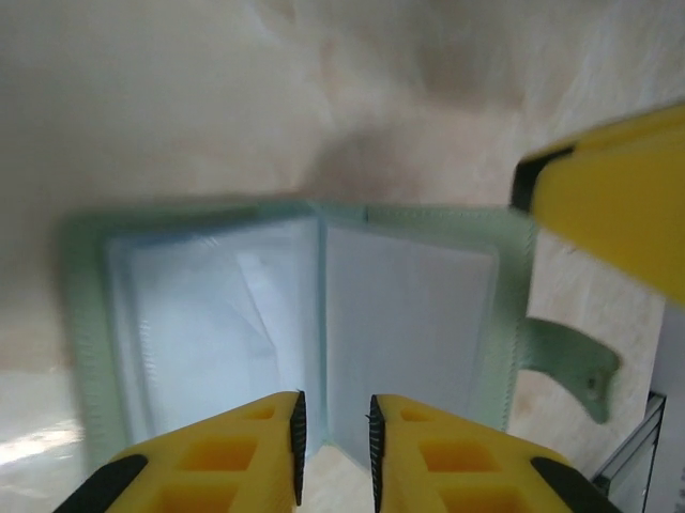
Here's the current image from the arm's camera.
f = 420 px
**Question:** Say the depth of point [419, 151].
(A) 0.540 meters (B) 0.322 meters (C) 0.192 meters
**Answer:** C

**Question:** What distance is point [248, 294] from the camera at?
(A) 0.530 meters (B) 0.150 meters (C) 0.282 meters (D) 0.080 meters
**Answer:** B

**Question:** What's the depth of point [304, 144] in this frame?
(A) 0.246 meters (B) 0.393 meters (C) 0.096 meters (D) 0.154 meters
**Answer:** D

